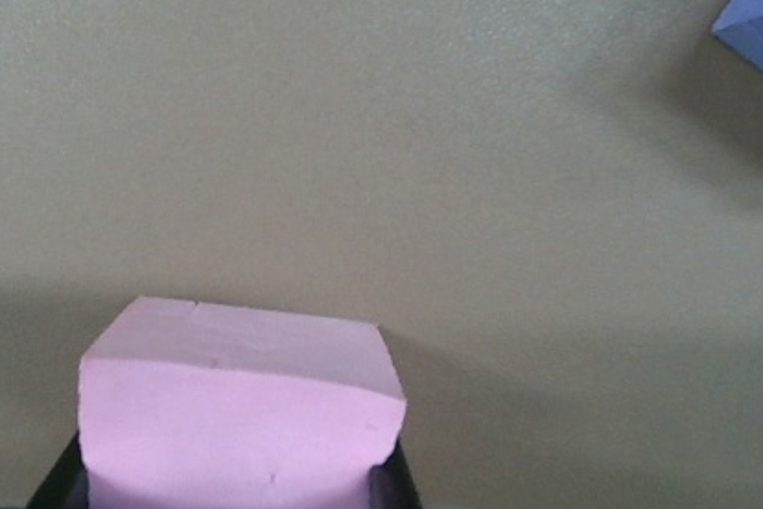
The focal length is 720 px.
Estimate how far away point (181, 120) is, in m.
0.187
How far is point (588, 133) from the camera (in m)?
0.183
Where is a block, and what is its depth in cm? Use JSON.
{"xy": [236, 425], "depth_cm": 13.0}
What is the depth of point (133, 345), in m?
0.138
